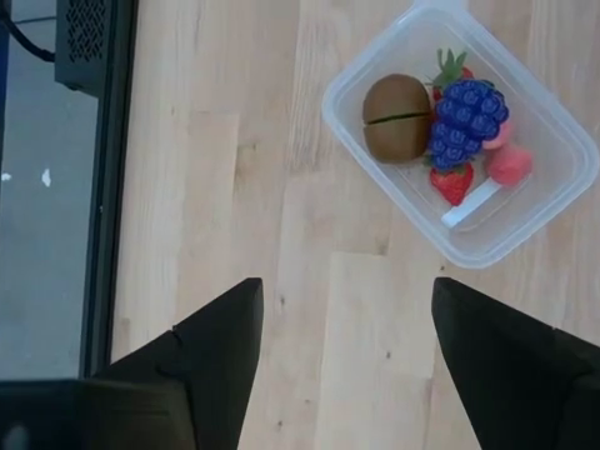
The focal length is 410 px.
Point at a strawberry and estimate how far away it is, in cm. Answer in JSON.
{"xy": [451, 181], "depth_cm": 29.8}
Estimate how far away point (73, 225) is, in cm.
134.2
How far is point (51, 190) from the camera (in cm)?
135.7
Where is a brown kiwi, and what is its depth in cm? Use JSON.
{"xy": [395, 113], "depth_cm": 29.1}
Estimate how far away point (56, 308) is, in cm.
136.7
